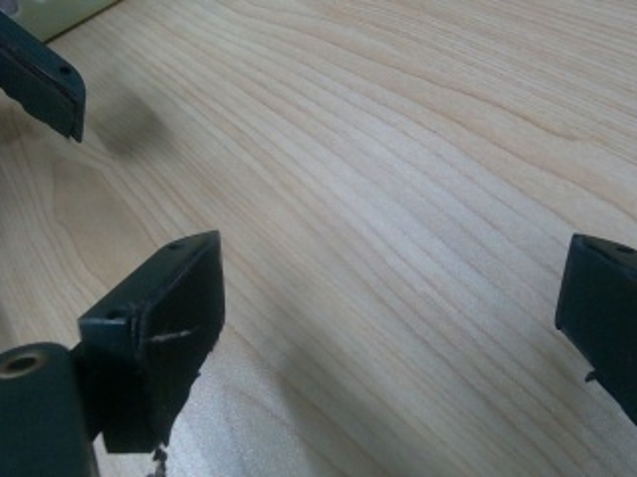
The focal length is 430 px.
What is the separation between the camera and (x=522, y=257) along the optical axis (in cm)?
11.7

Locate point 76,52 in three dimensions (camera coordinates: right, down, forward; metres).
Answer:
(-0.122, -0.094, 0.226)

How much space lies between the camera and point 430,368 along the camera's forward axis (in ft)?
0.354

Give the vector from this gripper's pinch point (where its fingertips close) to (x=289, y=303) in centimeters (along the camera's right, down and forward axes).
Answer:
(-2.5, 1.2, 1.6)

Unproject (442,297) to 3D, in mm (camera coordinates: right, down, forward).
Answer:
(34, 16, 117)

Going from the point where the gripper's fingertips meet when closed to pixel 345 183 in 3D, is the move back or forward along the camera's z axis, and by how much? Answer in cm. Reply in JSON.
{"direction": "forward", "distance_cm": 3.4}

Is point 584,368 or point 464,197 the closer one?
point 584,368

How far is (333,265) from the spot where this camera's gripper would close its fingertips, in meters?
0.022

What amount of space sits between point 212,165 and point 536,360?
125mm

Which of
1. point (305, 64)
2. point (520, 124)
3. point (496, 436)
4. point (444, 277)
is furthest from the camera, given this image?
point (305, 64)

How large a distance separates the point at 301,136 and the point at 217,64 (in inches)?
2.59

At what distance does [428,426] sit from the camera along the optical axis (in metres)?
0.101

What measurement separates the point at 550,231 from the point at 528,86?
0.063 m

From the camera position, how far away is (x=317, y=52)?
187 millimetres

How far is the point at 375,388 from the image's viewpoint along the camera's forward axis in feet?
0.357

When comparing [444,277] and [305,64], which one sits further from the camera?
[305,64]

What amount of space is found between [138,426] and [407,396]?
64 mm

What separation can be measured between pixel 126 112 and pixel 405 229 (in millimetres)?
135

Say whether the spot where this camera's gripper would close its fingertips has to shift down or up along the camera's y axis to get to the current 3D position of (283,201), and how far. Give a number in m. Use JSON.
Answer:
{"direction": "up", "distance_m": 0.019}

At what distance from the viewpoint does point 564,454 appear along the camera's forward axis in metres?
0.092

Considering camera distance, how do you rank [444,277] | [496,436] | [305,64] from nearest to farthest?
1. [496,436]
2. [444,277]
3. [305,64]

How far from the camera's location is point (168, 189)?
0.531 ft

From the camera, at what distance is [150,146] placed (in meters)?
0.177

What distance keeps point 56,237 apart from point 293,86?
0.106 meters

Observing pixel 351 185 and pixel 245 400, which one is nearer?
pixel 245 400

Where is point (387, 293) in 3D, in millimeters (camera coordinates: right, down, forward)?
(20, 15, 122)

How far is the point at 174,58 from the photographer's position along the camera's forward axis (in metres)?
0.207
